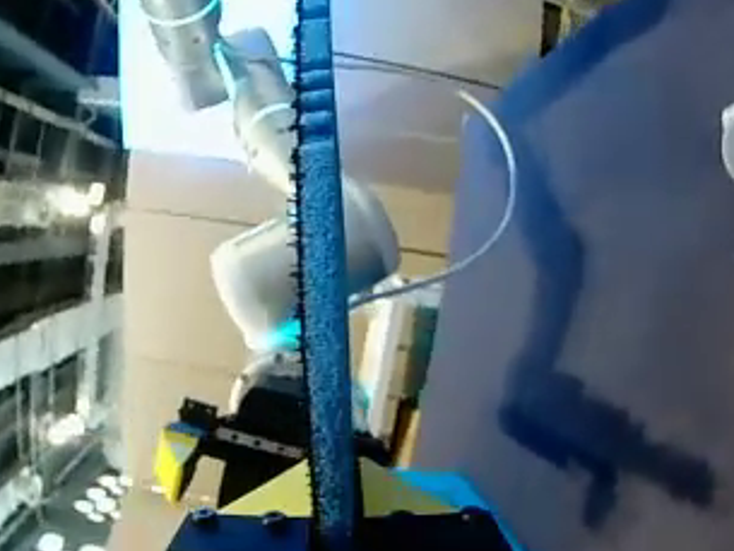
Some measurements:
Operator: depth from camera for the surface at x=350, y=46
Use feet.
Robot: 6.8 ft
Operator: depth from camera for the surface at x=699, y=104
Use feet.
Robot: 1.2 ft
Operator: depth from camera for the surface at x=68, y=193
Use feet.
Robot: 19.4 ft
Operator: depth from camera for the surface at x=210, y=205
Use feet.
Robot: 7.1 ft
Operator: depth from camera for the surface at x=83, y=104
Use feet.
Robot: 19.5 ft
